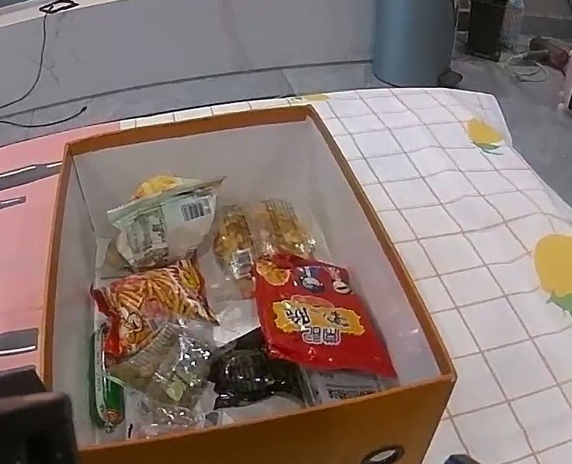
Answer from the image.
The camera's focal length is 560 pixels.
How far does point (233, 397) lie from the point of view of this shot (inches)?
13.9 inches
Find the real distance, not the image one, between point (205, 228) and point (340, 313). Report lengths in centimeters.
13.3 centimeters
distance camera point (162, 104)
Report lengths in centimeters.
154.1 centimeters
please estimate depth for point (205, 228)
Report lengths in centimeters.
43.7 centimeters
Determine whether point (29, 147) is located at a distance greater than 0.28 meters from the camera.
yep
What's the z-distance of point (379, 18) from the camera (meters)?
1.546 meters
